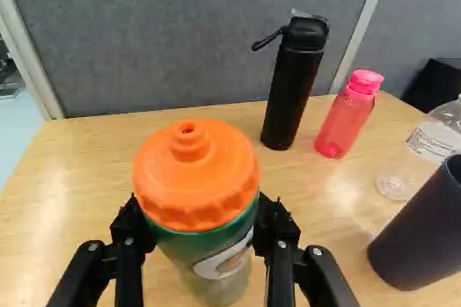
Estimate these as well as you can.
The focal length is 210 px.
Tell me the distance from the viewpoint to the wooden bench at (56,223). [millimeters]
319

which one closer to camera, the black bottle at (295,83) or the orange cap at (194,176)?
orange cap

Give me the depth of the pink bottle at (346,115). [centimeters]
39.4

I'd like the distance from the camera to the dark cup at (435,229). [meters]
0.200

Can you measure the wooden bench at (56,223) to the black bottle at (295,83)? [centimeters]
45.5

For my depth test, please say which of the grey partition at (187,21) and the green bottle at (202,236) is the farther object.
grey partition

